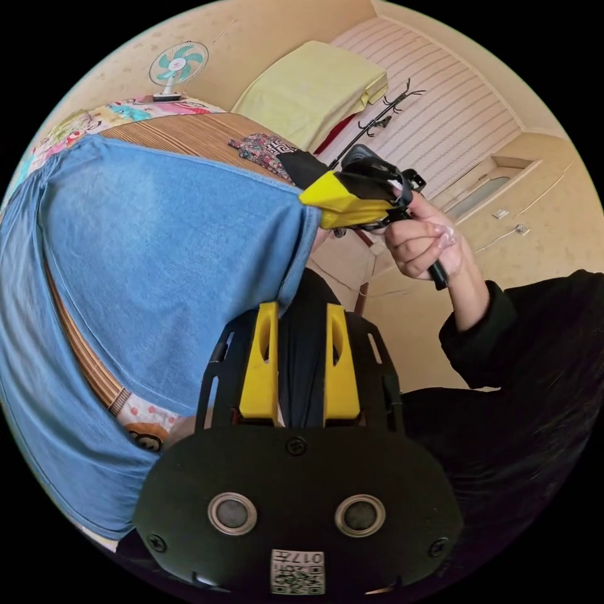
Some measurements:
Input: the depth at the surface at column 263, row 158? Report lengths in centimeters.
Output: 44.8 cm
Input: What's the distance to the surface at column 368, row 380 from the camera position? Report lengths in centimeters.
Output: 7.3 cm
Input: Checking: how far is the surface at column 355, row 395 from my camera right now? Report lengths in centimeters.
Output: 6.8 cm
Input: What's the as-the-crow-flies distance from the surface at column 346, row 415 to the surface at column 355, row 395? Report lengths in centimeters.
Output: 1.0 cm
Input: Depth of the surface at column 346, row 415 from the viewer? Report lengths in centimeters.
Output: 6.1 cm
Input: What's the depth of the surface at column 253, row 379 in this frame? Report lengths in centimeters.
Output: 7.3 cm
